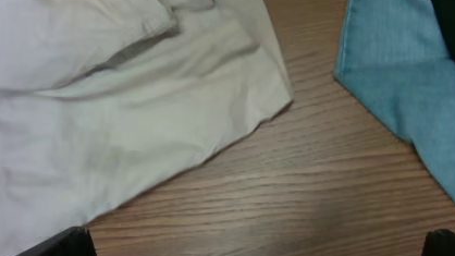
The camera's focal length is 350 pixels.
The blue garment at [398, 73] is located 0.32 m from the end effector's fingertips.
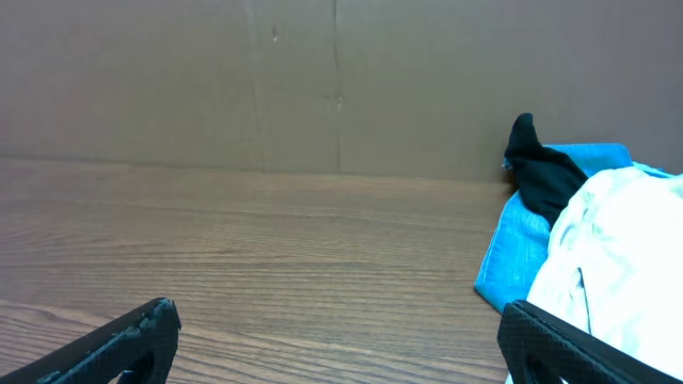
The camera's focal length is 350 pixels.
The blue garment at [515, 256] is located 0.37 m from the end effector's fingertips.
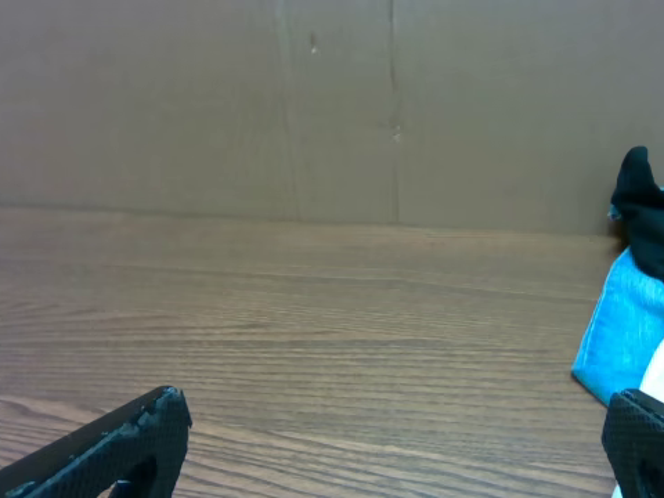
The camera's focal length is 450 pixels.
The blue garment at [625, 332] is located 0.37 m from the end effector's fingertips.
